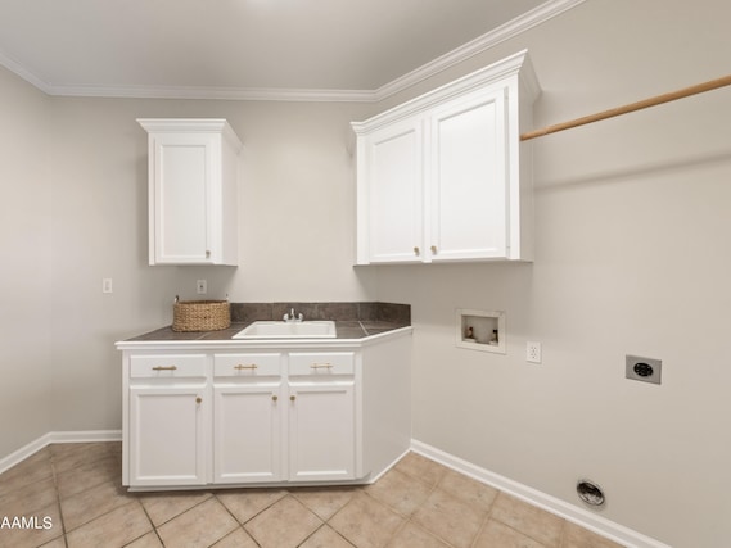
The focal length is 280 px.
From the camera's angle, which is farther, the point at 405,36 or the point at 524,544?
the point at 405,36

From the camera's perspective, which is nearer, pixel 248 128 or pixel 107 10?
pixel 107 10

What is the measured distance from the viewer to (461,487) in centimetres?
167

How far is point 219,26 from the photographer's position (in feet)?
5.06

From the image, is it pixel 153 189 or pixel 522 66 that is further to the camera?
pixel 153 189

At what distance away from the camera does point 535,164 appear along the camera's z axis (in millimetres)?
1551

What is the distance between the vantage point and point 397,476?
1.74m

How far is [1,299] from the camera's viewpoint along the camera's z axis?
1655 millimetres

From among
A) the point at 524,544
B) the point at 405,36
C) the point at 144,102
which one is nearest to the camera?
the point at 524,544

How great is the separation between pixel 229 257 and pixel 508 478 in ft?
7.26

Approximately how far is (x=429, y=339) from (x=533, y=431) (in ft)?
2.38

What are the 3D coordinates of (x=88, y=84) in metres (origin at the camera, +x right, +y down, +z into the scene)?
(-2.06, -1.41, 1.95)

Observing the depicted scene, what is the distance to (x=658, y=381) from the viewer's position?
130cm

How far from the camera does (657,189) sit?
1293 mm

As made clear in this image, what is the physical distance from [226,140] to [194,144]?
0.21 m

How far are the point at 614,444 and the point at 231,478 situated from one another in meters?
1.94

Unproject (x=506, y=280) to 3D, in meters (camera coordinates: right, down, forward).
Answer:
(0.80, 0.04, 1.66)

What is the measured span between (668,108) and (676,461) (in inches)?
58.4

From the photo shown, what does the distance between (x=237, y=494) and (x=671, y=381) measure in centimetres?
218

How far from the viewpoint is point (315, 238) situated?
2.19 metres

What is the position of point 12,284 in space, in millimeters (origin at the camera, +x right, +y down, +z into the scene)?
(-2342, 67, 1713)

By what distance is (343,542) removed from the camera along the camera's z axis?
129 cm

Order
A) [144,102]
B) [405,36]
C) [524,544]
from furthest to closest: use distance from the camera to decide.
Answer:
1. [144,102]
2. [405,36]
3. [524,544]
